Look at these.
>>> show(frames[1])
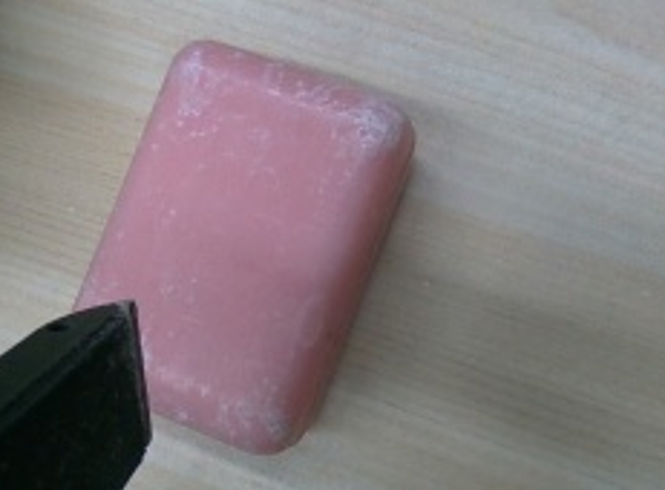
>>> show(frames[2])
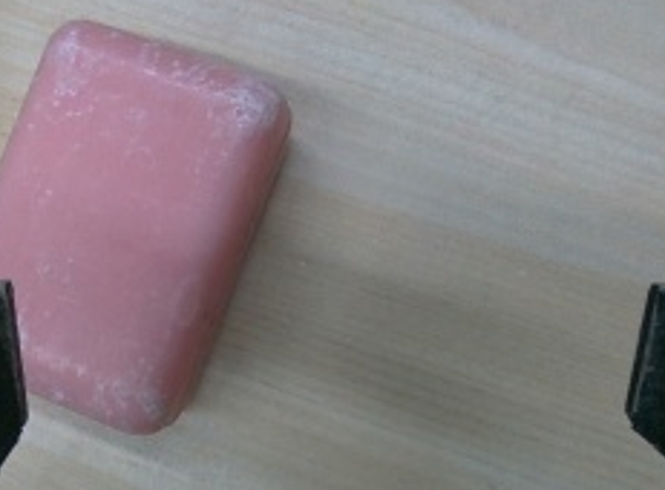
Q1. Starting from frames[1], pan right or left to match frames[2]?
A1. Right

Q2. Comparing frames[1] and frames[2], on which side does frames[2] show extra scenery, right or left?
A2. Right

